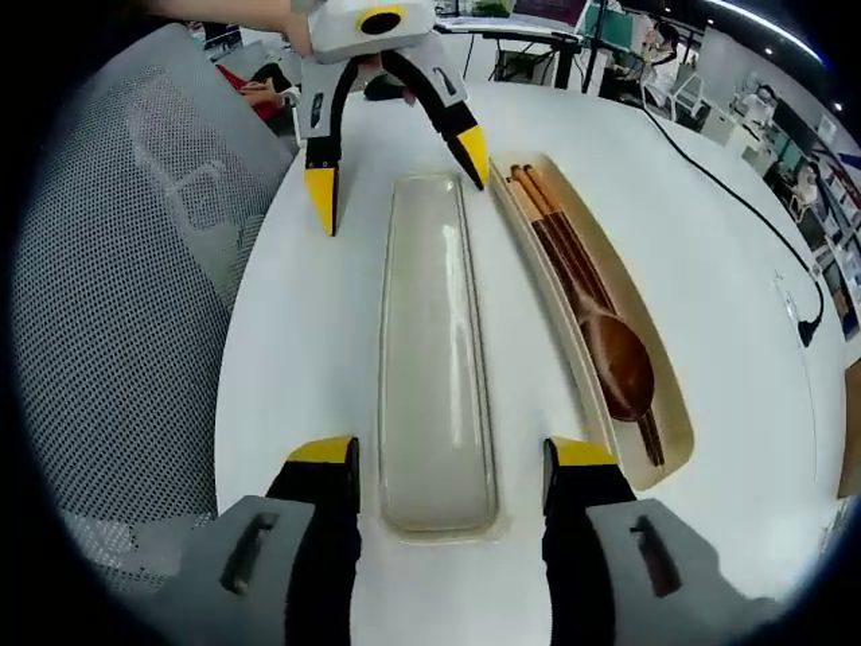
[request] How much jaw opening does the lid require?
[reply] approx. 52 mm
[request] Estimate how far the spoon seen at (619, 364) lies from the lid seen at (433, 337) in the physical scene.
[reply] approx. 96 mm
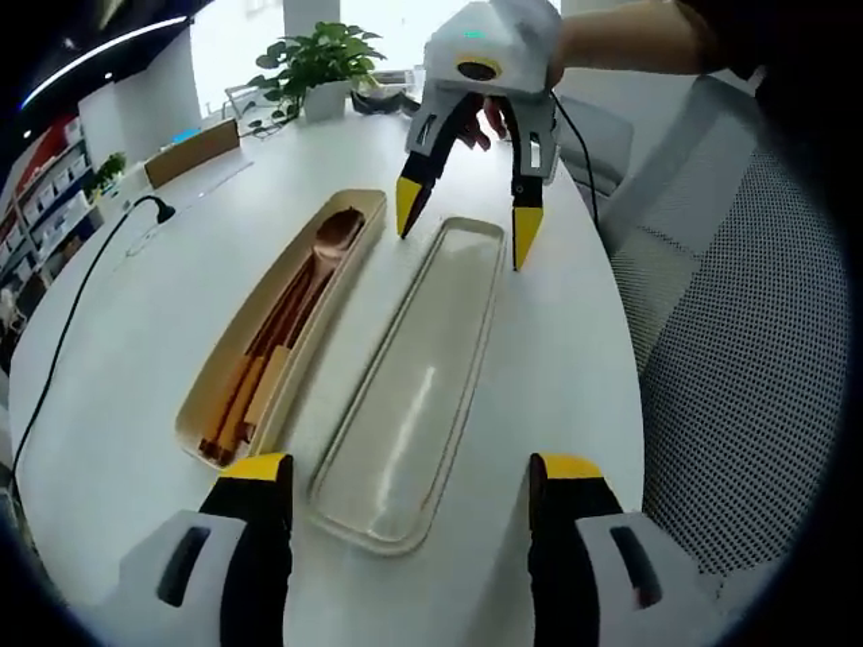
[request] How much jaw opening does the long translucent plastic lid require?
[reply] approx. 55 mm
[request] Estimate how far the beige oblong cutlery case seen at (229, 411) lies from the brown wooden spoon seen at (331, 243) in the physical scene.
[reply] approx. 131 mm
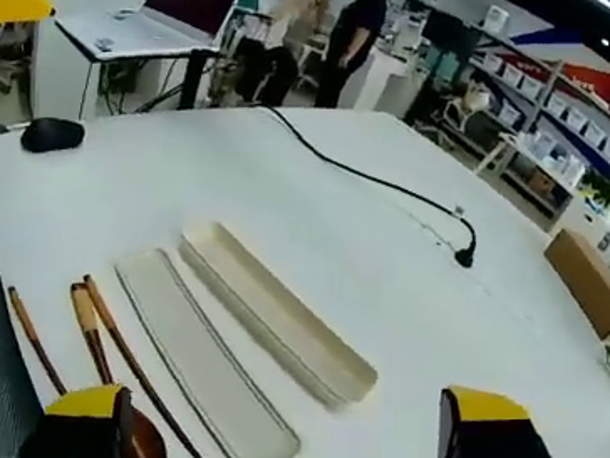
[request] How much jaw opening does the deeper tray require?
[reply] approx. 59 mm
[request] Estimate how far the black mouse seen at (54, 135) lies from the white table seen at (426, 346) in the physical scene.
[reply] approx. 570 mm
